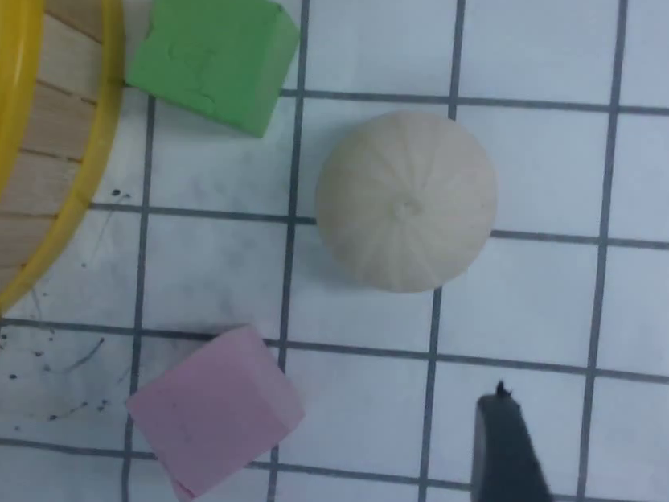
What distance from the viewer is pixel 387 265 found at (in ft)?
0.657

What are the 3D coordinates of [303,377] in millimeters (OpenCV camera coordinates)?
(-10, 41, 235)

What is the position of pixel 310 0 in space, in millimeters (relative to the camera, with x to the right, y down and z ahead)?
(-8, -80, 236)

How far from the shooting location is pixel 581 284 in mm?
225

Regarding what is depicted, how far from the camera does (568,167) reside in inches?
8.91

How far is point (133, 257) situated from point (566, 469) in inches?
6.06

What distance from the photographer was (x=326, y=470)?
23.4cm

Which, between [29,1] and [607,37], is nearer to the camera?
[29,1]

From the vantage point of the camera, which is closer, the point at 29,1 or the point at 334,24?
the point at 29,1

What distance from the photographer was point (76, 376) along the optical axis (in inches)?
9.59

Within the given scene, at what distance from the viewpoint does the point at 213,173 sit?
239mm

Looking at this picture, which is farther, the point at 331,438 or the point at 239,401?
the point at 331,438

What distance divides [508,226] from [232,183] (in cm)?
8.9

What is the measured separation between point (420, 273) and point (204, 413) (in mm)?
71

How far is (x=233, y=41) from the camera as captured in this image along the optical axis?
8.02 inches

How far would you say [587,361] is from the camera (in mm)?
225

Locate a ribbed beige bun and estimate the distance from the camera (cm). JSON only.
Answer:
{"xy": [405, 200], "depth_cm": 19.2}

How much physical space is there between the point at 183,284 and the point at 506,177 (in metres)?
0.109
